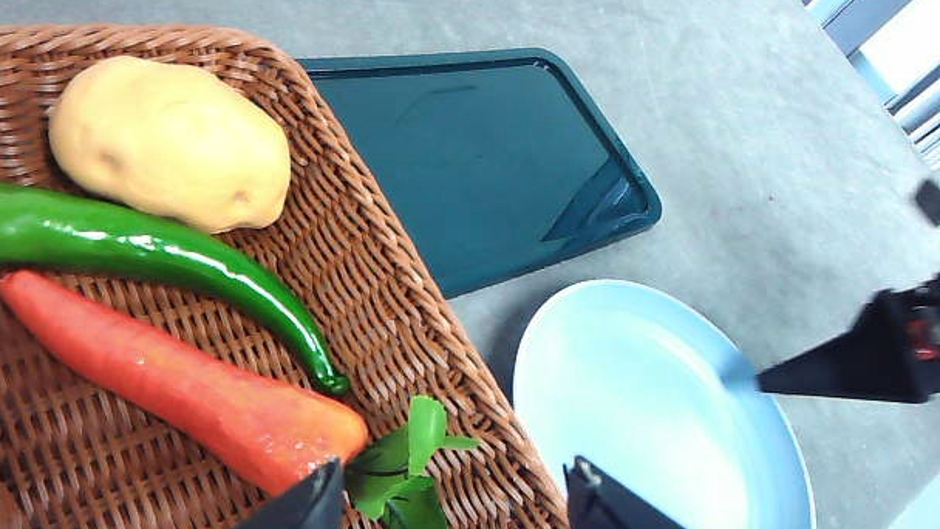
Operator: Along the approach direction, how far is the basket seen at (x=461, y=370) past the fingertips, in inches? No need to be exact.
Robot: Around 6 inches.
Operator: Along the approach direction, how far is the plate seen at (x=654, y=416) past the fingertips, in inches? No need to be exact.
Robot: Around 10 inches.
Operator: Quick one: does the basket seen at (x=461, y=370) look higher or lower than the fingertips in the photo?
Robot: Higher.
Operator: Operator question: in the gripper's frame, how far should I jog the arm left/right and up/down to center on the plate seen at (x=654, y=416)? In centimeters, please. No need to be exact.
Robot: Right 11 centimeters; down 11 centimeters.
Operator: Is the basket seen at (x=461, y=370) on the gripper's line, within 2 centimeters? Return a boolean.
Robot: False
